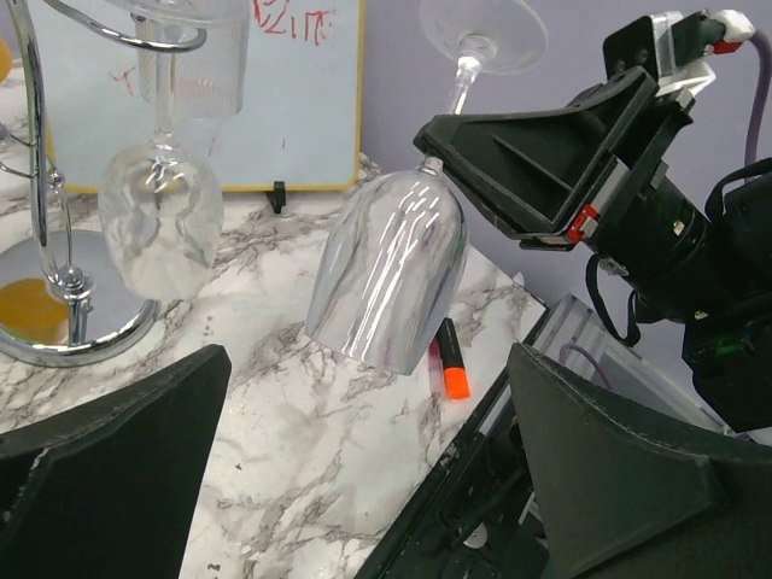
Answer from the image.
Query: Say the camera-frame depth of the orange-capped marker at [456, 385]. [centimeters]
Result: 54.1
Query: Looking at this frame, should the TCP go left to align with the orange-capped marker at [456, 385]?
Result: no
